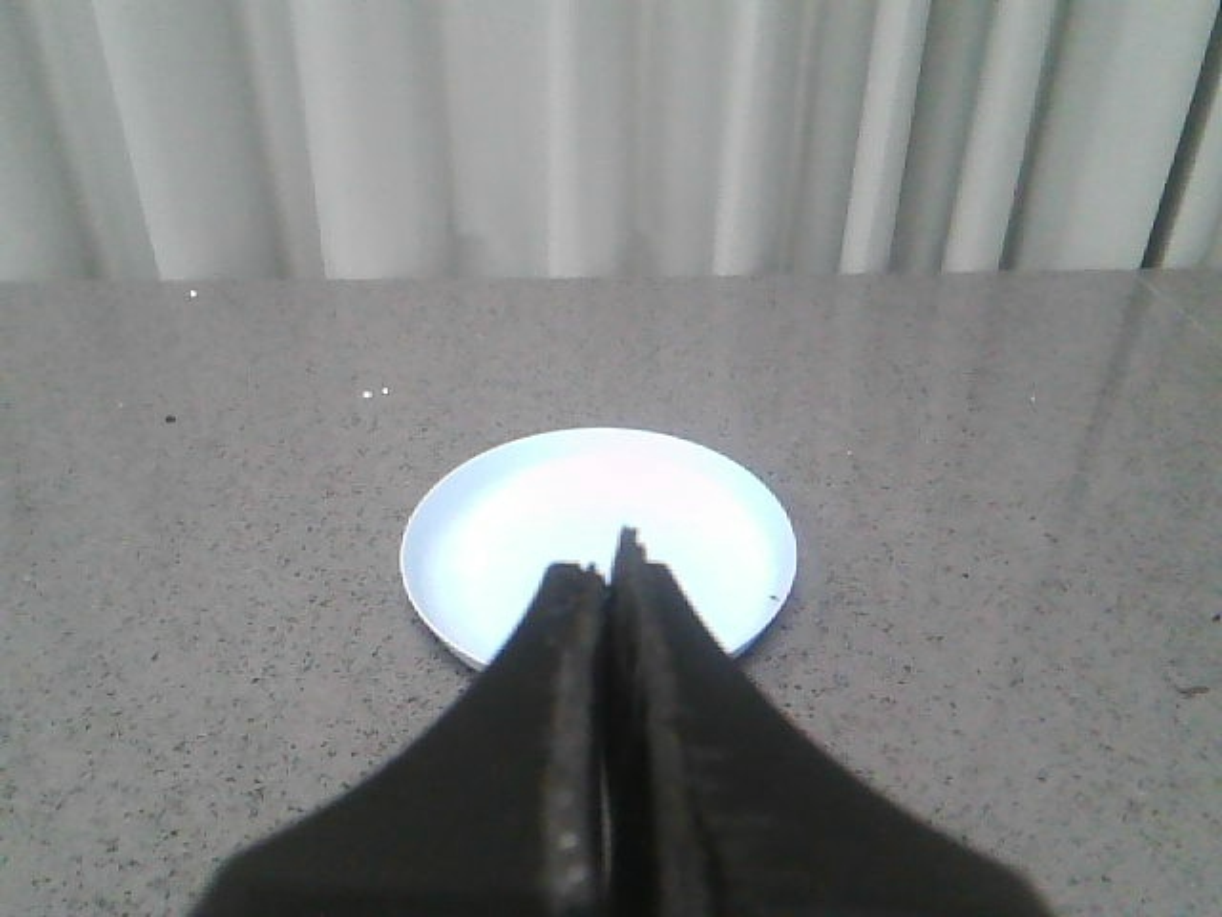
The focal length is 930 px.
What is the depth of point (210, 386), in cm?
59.9
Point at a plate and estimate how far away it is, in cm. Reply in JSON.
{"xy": [548, 497], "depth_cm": 49.5}
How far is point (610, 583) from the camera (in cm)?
12.6
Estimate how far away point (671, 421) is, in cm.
56.3
